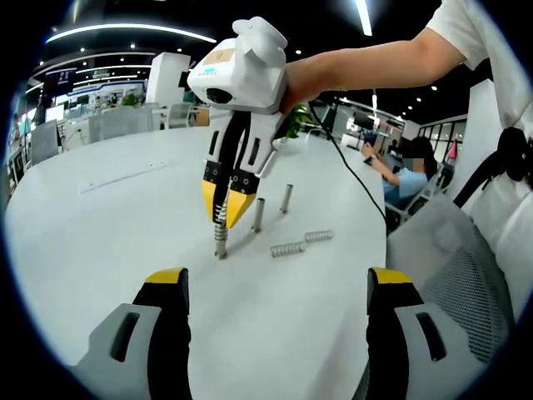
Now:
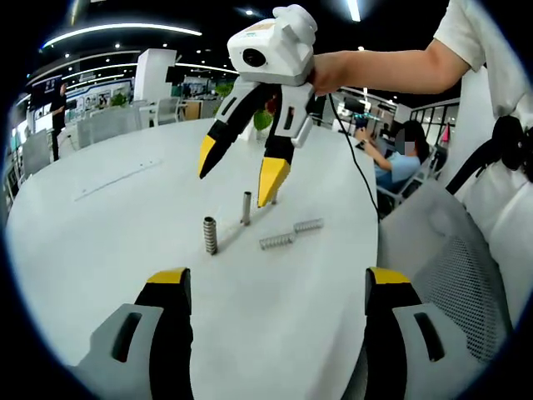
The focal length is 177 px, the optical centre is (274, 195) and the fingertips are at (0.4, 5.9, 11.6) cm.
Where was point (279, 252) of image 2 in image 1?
[289, 260]
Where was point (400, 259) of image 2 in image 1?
[407, 271]
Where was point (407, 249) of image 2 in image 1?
[414, 261]
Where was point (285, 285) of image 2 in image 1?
[294, 292]
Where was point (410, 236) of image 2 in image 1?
[417, 248]
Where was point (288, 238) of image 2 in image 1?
[299, 247]
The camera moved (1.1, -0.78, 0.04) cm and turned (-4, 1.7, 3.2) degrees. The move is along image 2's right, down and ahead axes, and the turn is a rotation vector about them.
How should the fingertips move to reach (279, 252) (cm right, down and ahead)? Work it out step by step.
In image 1: (289, 260)
Lens distortion: small
Without the rotation = (289, 260) rotated by (4, -1.7, -3.2) degrees = (287, 245)
Shift in x = 287 - 279 = 8 px, too small to triangulate
Depth: about 24.7 cm
Right of the camera: about 0.8 cm
Down from the camera: about 8.3 cm
From the fingertips = (right, down, depth) - fingertips = (0.8, 8.3, 24.7) - (0.4, 5.9, 11.6) = (0.4, 2.4, 13.1) cm
Is that point where the fingertips would close? no
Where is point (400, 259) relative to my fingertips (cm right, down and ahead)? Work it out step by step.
In image 1: (407, 271)
Lens distortion: too large to triangulate
Depth: about 22.7 cm
Right of the camera: about 21.4 cm
Down from the camera: about 10.9 cm
From the fingertips = (right, down, depth) - fingertips = (21.4, 10.9, 22.7) - (0.4, 5.9, 11.6) = (21.0, 5.0, 11.1) cm
Is that point where the fingertips would close? no
